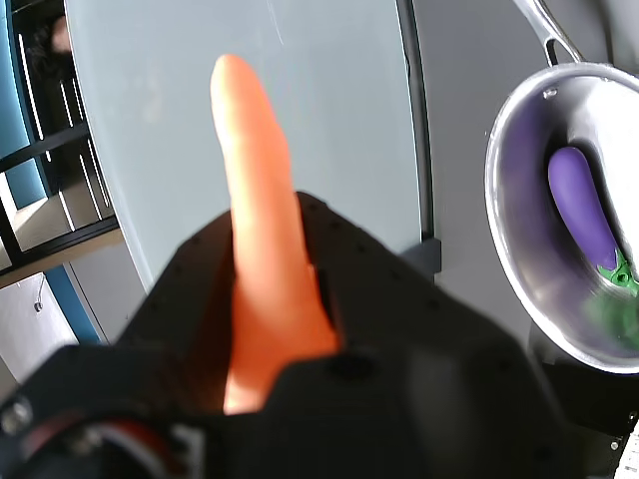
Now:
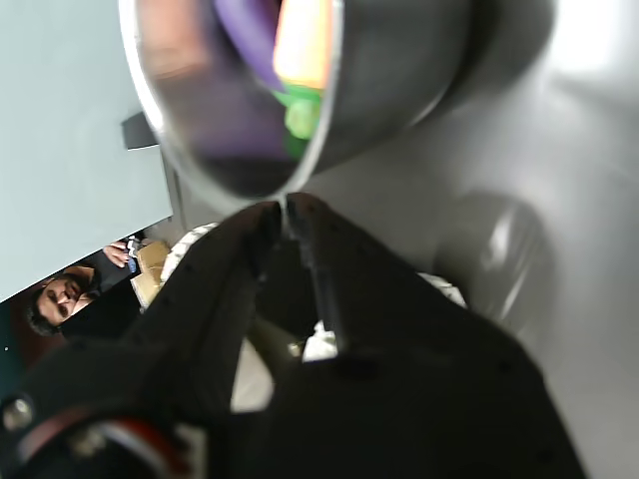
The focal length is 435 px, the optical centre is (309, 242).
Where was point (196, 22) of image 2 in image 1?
[539, 202]
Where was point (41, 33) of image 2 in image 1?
[325, 163]
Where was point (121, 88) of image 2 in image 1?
[399, 224]
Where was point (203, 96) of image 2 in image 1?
[549, 268]
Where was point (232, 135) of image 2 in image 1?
[574, 302]
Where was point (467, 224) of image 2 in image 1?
out of view
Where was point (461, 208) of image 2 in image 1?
out of view
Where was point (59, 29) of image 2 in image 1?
[344, 162]
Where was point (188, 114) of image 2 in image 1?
[544, 284]
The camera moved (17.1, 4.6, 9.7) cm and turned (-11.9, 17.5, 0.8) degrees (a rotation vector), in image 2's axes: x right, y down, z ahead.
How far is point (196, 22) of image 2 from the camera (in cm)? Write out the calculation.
Match in image 1: (539, 202)
Lens distortion: too large to triangulate
Estimated depth ≈ 26.1 cm
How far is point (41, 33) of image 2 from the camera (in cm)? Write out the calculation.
Match in image 1: (325, 163)
Lens distortion: too large to triangulate
Estimated depth ≈ 34.6 cm
